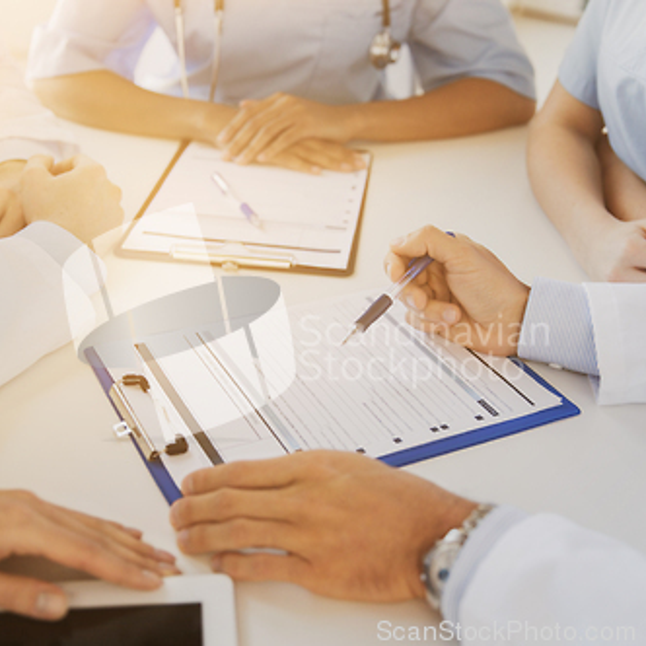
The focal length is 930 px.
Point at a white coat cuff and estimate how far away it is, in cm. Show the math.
Position in the image: (610, 345)
Edges: (600, 285), (617, 401)
Size in pixels = √((617 - 600)² + (401 - 285)²) = 117 px
Physical size ≈ 8.7 cm
Distance from the camera = focal length · physical size / size in pixels = 930 · 8.7 / 117 = 69.2 cm
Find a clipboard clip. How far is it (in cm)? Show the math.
Position in the image: (232, 259)
Edges: (172, 251), (294, 263)
Size in pixels = √((294 - 172)² + (263 - 251)²) = 123 px
Physical size ≈ 10.8 cm
Distance from the camera = focal length · physical size / size in pixels = 930 · 10.8 / 123 = 81.7 cm
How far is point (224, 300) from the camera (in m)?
0.763
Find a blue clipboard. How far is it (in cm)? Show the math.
Position in the image: (392, 458)
Edges: (131, 438), (578, 411)
Size in pixels = √((578 - 131)² + (438 - 411)²) = 448 px
Physical size ≈ 29.2 cm
Distance from the camera = focal length · physical size / size in pixels = 930 · 29.2 / 448 = 60.6 cm
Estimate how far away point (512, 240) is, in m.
0.866
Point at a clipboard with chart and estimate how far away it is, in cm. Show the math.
Position in the image: (312, 390)
Edges: (106, 390), (565, 397)
Size in pixels = √((565 - 106)² + (397 - 390)²) = 459 px
Physical size ≈ 33.1 cm
Distance from the camera = focal length · physical size / size in pixels = 930 · 33.1 / 459 = 67.1 cm
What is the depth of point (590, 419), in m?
0.663
